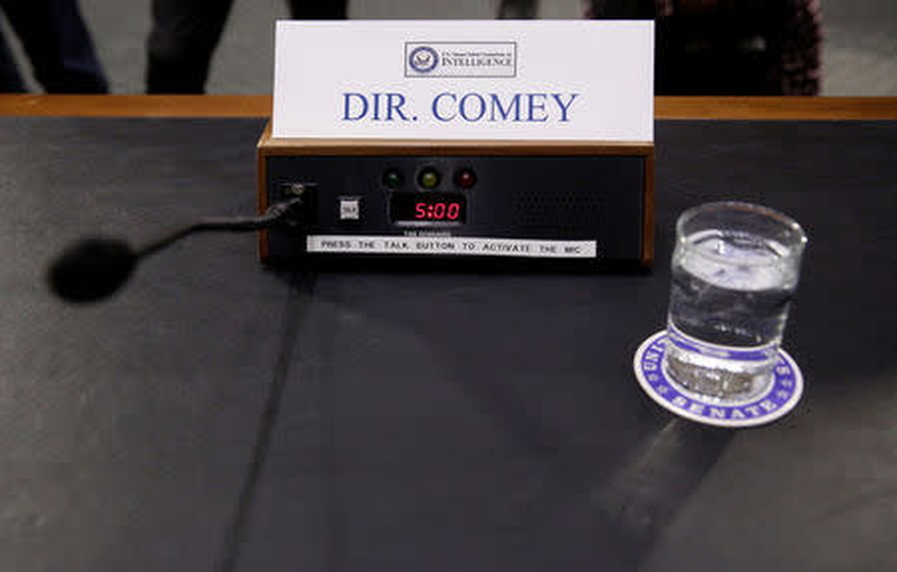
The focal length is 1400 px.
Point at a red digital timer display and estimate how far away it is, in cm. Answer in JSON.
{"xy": [429, 208], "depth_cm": 101.5}
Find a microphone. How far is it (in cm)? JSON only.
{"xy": [120, 258], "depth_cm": 82.5}
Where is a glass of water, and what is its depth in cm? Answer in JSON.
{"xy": [730, 297], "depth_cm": 86.3}
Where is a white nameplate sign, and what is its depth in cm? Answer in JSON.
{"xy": [465, 80], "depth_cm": 98.7}
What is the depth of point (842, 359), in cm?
91.8
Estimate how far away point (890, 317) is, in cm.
96.2
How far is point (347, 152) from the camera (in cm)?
99.7
